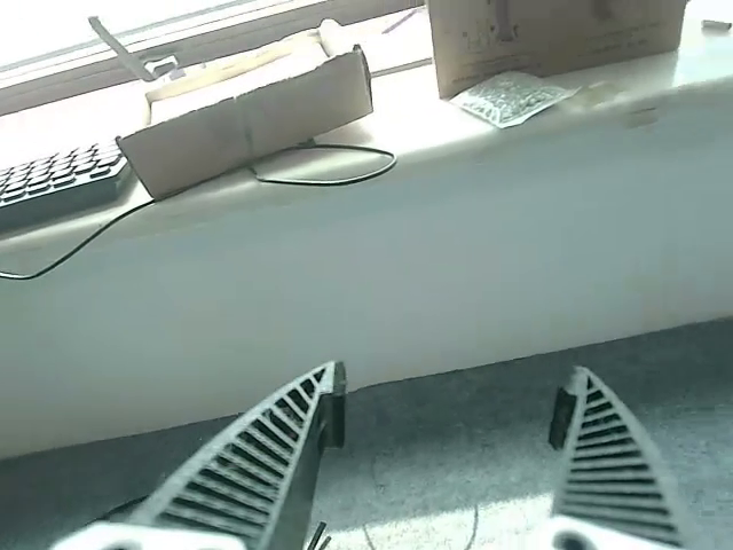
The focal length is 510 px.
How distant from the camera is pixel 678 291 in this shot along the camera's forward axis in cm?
47.8

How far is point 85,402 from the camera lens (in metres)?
0.538

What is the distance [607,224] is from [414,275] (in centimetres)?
16.6

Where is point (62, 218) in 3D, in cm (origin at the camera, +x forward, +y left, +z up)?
(40.1, 24.4, 4.4)

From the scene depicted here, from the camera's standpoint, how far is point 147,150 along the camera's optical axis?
1.175ft

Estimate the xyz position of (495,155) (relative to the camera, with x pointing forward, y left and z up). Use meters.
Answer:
(0.370, -0.083, 0.086)

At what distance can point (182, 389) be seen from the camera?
52.8 centimetres

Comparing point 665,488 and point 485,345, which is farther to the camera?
point 485,345

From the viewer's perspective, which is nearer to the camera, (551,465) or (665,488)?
(665,488)

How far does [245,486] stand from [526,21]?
38.1cm

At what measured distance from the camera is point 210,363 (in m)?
0.509

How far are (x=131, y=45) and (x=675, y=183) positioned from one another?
0.602 meters

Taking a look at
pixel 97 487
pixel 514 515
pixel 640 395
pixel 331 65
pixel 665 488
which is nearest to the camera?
pixel 665 488

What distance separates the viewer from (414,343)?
0.503 metres

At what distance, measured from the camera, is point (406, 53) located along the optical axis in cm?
51.3

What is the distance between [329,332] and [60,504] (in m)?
0.325

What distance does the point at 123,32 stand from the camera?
63.7cm

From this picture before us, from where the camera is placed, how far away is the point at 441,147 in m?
0.360

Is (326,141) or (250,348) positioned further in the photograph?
(250,348)

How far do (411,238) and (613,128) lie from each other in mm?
168

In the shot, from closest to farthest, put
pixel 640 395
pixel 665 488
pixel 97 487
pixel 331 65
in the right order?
pixel 665 488 < pixel 331 65 < pixel 640 395 < pixel 97 487

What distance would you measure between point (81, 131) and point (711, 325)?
66.1 cm

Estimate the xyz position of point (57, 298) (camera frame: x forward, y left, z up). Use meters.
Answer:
(0.454, 0.281, -0.020)
